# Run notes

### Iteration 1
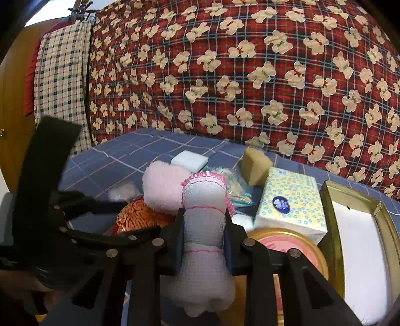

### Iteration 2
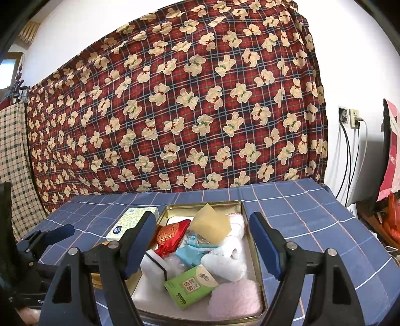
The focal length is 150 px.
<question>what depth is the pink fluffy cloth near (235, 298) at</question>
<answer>147 mm</answer>
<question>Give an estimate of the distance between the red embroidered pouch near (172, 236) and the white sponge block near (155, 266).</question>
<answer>90 mm</answer>
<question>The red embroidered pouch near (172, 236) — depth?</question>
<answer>281 mm</answer>
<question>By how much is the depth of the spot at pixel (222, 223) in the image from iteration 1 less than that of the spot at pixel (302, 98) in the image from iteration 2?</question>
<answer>340 mm</answer>
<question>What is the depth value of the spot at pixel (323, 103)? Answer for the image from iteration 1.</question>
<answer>283 mm</answer>
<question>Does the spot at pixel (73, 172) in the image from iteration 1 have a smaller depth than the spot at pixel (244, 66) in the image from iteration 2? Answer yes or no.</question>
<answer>yes</answer>
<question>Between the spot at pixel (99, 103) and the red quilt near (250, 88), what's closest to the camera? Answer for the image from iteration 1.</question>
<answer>the red quilt near (250, 88)</answer>
